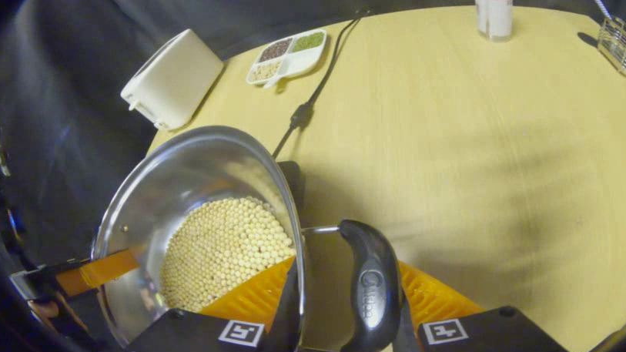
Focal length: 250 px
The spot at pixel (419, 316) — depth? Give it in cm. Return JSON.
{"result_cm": 7.7}
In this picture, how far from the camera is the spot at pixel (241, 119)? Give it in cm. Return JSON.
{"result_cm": 42.2}
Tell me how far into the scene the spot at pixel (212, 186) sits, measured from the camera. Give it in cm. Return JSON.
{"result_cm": 24.9}
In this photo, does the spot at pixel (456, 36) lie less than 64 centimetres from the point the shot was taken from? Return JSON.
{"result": true}
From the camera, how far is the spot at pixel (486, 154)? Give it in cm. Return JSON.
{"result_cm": 21.4}
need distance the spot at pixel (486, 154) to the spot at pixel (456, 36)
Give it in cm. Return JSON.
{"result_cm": 27.5}
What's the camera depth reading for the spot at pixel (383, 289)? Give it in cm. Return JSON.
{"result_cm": 9.4}
